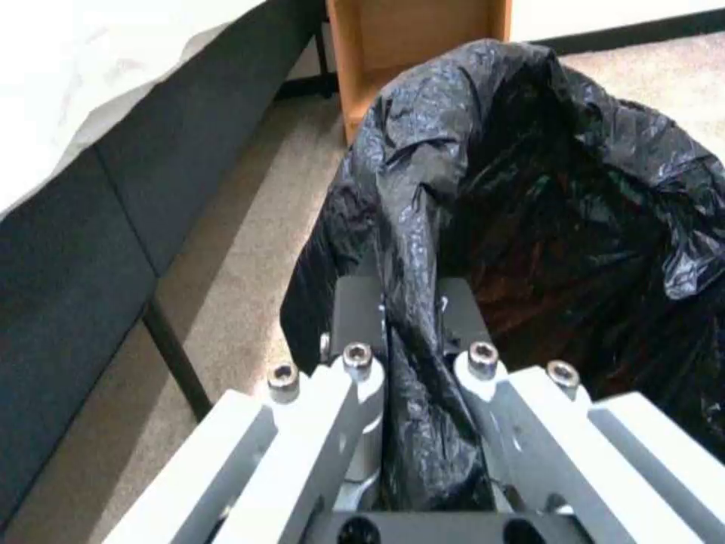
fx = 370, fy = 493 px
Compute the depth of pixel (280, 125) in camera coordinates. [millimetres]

about 1161 mm

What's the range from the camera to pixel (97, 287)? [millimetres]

about 339 mm

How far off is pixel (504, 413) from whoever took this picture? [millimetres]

about 91 mm

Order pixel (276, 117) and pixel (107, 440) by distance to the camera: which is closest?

pixel (107, 440)

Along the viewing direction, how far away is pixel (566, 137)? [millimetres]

about 168 mm

